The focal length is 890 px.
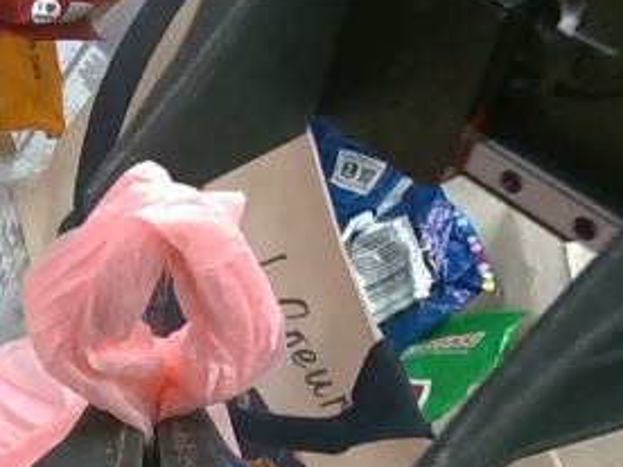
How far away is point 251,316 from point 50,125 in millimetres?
451

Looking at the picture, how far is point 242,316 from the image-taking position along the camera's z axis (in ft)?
0.34

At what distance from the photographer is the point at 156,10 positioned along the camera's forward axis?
0.36 m

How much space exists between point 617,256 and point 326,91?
0.10 metres

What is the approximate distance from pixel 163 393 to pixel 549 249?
37.0 cm

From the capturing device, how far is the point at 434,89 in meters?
0.22

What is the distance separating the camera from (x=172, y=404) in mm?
115

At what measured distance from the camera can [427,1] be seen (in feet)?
0.68

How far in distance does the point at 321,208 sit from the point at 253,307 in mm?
238

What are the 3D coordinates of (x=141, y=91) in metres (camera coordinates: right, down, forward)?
(-0.076, -0.063, 0.393)

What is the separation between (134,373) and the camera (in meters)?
0.11

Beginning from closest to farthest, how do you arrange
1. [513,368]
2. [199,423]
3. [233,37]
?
[199,423], [513,368], [233,37]

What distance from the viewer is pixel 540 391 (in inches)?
5.92

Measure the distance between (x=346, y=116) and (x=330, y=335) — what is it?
5.32 inches

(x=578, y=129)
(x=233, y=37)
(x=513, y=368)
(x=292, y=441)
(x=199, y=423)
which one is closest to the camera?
(x=199, y=423)

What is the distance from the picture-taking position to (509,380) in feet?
0.49

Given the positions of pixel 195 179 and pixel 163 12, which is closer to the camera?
pixel 195 179

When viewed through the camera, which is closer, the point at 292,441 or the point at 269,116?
the point at 269,116

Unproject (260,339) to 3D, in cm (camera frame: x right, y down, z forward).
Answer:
(-0.6, 1.3, 10.6)

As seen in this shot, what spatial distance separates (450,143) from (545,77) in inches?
0.97

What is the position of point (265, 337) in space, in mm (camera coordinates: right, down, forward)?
(-6, 13, 107)

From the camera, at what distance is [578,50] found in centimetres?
20.3

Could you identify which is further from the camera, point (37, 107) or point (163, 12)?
point (37, 107)
